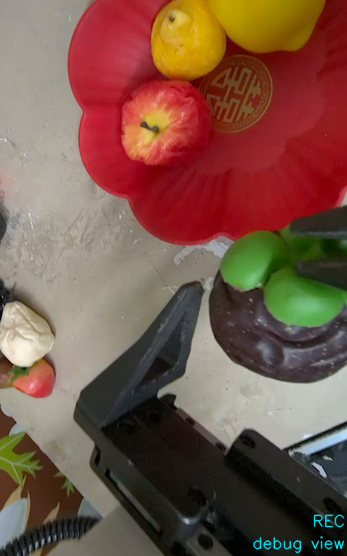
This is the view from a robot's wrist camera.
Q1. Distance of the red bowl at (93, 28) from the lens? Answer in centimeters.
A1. Approx. 23.6 cm.

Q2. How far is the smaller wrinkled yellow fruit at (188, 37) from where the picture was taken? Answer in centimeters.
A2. Approx. 21.4 cm.

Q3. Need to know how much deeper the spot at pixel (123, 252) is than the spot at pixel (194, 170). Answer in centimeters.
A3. Approx. 6.5 cm.

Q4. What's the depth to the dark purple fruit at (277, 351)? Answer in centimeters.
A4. Approx. 11.6 cm.

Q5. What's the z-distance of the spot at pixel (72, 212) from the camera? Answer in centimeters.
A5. Approx. 36.3 cm.

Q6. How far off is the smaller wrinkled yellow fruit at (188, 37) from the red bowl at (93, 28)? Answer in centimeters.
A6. Approx. 8.2 cm.

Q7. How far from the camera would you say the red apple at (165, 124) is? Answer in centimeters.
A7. Approx. 22.8 cm.

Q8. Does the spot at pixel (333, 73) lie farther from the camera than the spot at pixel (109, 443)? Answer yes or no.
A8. Yes.

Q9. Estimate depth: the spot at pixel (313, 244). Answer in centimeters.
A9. Approx. 10.2 cm.

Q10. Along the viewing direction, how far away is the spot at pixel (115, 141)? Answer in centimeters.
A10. Approx. 28.0 cm.

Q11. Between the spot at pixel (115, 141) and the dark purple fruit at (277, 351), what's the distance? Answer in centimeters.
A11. Approx. 24.2 cm.

